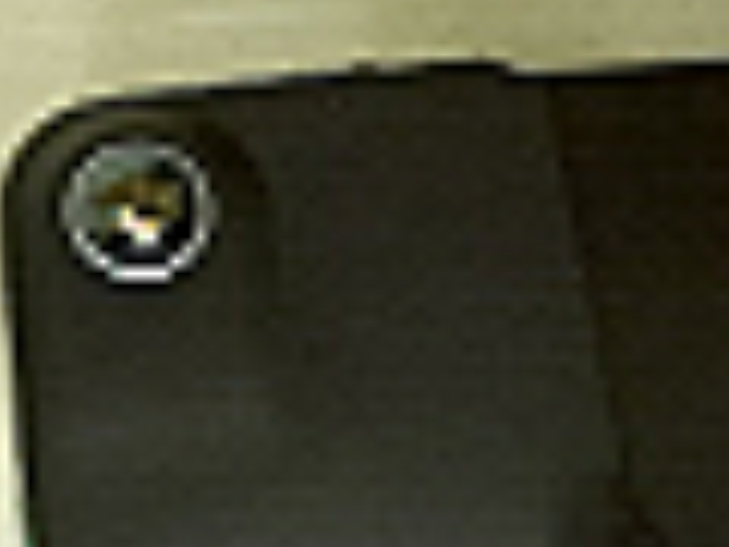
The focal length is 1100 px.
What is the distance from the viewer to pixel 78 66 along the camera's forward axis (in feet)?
2.436

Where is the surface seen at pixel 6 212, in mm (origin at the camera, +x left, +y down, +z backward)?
(132, -22, -437)

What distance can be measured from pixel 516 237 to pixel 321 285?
0.081m

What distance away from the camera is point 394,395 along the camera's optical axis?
1.414 feet

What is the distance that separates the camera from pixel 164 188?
1.413ft

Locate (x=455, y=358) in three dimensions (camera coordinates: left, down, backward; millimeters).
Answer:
(-37, 34, -435)

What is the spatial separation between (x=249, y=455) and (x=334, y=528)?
0.139 ft

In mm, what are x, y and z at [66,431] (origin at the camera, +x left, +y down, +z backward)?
(108, 59, -422)

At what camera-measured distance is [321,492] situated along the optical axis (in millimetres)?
420

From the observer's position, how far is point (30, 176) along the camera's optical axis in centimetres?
44.0

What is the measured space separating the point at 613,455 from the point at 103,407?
19.4 centimetres

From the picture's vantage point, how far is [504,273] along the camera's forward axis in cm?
44.5

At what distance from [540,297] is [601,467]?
0.073 meters

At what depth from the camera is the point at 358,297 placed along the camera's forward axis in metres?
0.442

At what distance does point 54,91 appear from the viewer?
738mm

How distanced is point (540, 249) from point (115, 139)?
0.561 feet

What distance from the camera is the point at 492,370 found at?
0.434 metres

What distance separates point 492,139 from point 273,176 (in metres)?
0.091
